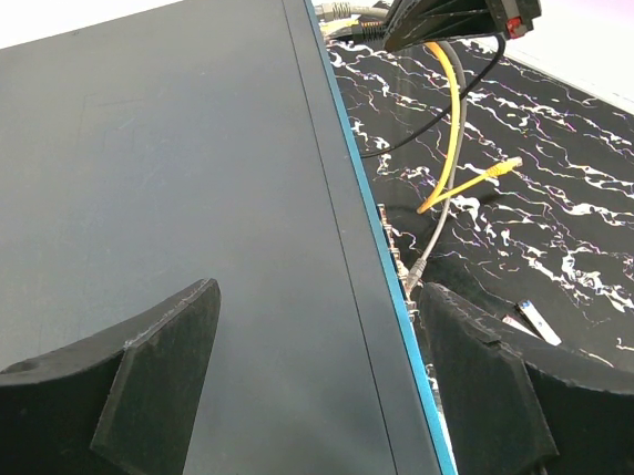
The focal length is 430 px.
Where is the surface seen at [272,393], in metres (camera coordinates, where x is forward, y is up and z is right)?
(0.177, -0.064, -0.018)

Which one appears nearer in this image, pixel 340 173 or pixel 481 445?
pixel 481 445

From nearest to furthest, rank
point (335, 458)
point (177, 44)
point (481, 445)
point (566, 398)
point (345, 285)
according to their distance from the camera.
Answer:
point (566, 398) < point (481, 445) < point (335, 458) < point (345, 285) < point (177, 44)

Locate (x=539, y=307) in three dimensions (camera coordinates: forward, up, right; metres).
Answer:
(0.492, -0.081, 0.257)

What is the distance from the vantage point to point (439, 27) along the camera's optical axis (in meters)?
0.283

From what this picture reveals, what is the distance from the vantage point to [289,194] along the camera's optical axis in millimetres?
228

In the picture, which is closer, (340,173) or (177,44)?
(340,173)

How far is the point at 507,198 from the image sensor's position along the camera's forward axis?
21.95 inches

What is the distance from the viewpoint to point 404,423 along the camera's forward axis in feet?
0.531

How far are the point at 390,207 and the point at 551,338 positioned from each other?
245mm

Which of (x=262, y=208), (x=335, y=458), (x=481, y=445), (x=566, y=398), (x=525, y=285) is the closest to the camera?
(x=566, y=398)

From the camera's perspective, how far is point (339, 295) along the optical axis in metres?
0.193

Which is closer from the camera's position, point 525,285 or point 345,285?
point 345,285

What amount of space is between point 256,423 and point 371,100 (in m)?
0.576

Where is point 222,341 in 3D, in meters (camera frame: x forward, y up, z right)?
(0.193, -0.046, -0.042)

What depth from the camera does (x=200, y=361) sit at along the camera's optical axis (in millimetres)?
130

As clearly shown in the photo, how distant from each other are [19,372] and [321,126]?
0.204 meters

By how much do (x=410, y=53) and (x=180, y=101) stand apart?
51.8 centimetres

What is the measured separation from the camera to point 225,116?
0.269 m

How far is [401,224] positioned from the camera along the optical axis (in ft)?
1.846

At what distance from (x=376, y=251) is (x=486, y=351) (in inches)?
4.35

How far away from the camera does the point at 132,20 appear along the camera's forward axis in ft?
1.136

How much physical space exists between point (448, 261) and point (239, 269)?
14.91 inches
